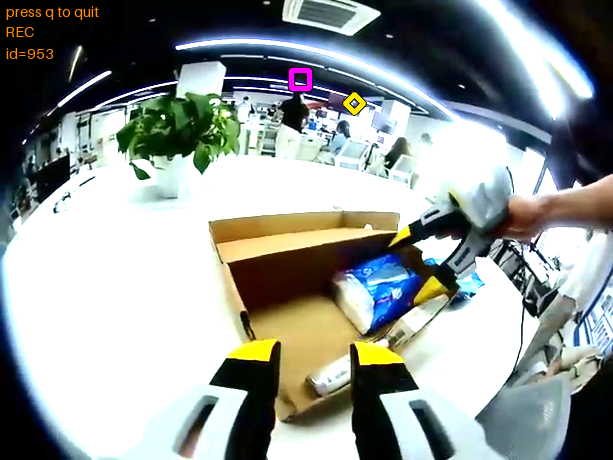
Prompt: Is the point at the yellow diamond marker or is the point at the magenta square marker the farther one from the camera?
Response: the point at the magenta square marker

